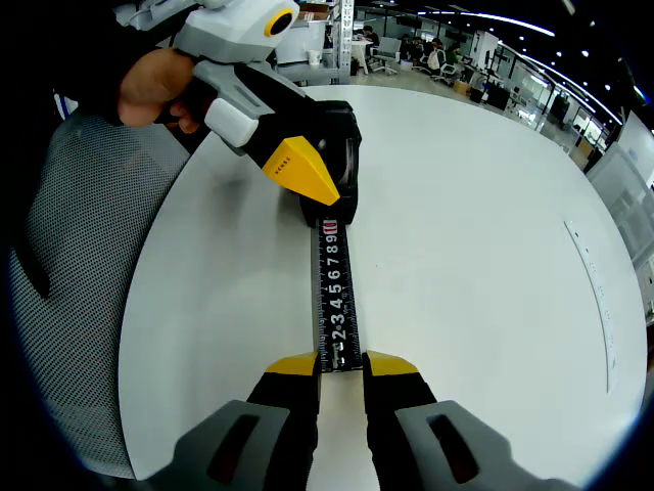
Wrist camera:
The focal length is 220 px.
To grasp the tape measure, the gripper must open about 23 millimeters.
